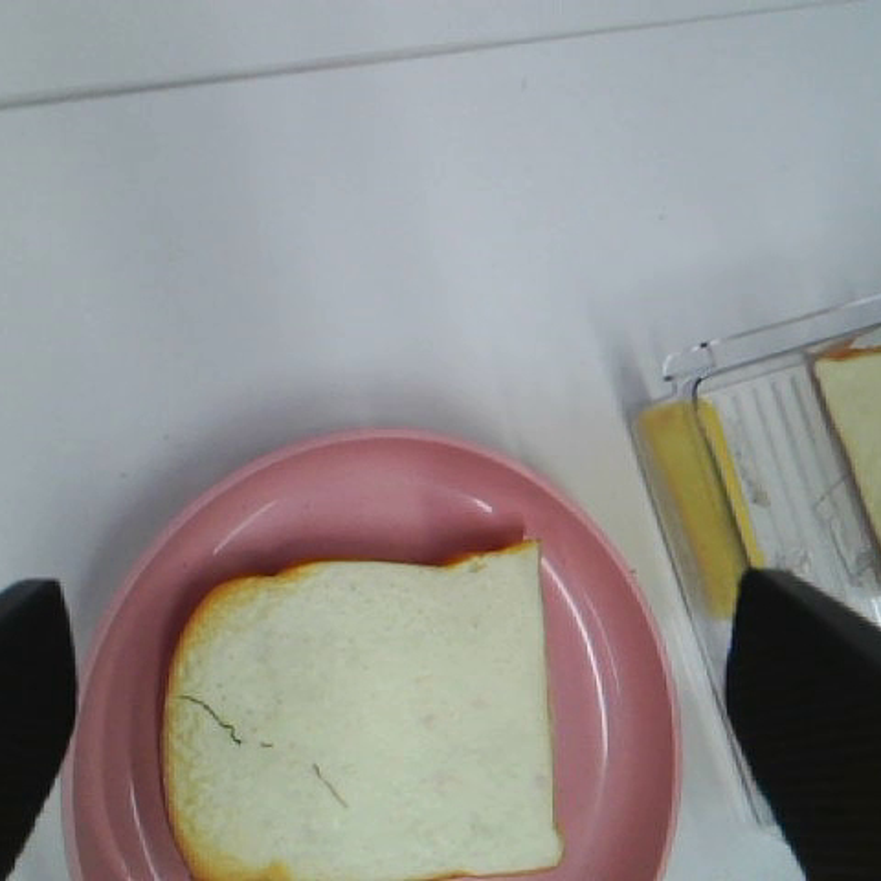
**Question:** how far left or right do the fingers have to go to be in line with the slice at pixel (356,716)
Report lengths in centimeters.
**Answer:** 1.2 left

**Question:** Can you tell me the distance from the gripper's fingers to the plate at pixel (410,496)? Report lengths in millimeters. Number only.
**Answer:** 214

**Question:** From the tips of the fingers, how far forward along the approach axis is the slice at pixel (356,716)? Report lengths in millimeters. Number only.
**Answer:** 141

